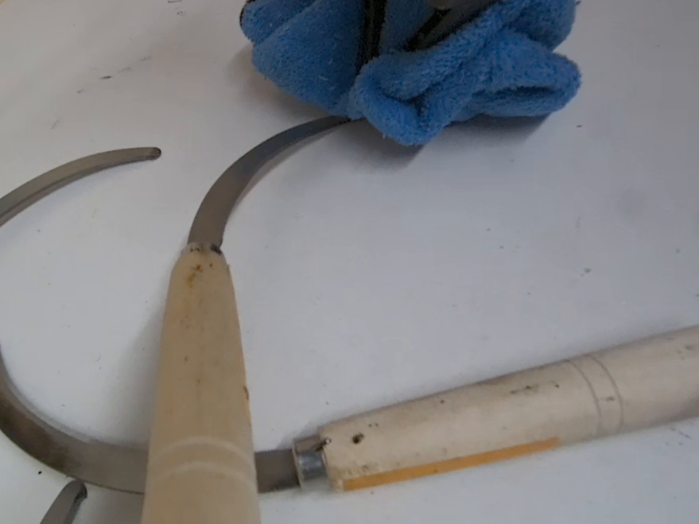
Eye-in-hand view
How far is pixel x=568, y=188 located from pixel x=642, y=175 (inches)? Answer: 1.1
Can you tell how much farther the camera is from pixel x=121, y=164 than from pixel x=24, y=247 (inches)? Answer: 1.5
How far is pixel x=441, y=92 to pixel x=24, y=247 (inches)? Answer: 8.5
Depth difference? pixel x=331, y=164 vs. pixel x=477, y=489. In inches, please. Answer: 4.1
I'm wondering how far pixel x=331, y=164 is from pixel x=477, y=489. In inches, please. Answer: 6.3
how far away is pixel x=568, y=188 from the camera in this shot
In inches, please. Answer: 10.2
